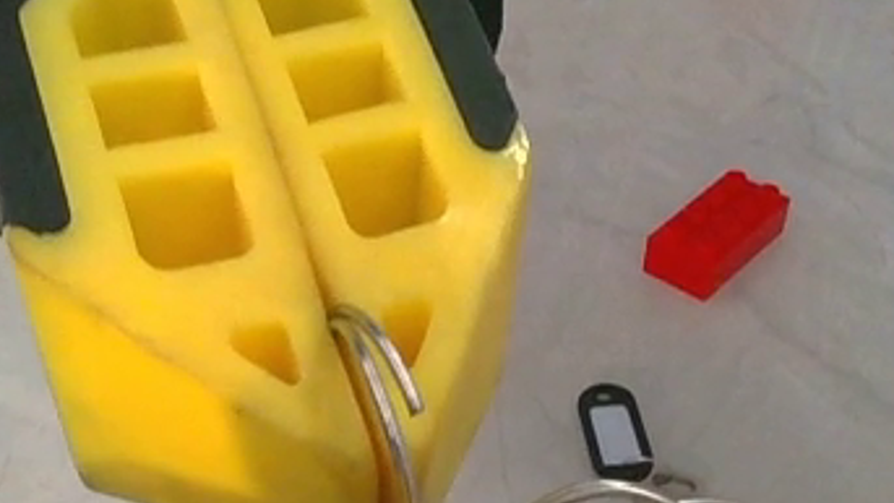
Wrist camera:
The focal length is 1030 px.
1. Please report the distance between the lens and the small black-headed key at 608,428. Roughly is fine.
approximately 38 centimeters
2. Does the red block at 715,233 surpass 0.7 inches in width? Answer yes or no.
yes
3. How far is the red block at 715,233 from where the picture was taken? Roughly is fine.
approximately 43 centimeters
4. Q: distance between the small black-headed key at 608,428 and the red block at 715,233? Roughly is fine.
approximately 11 centimeters
